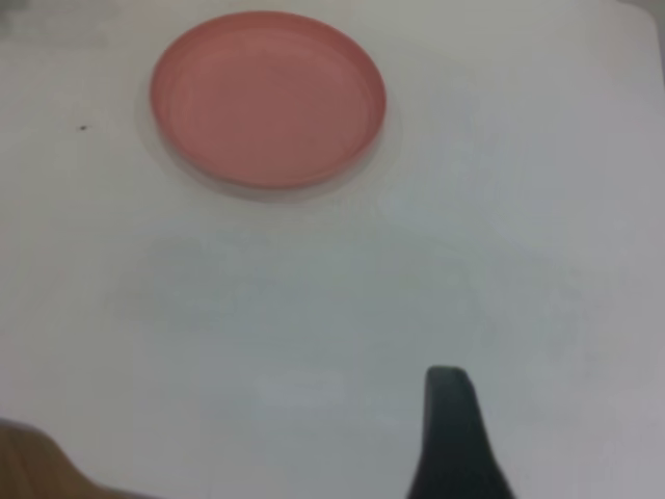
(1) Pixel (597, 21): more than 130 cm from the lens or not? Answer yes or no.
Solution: no
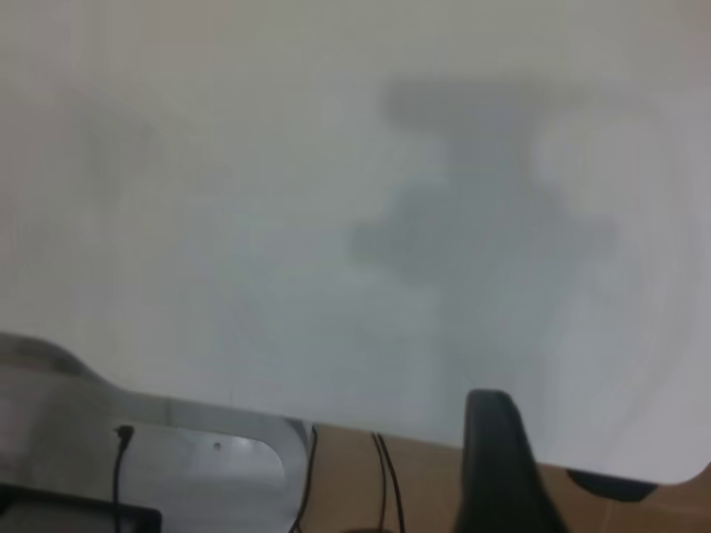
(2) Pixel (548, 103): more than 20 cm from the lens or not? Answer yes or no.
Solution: yes
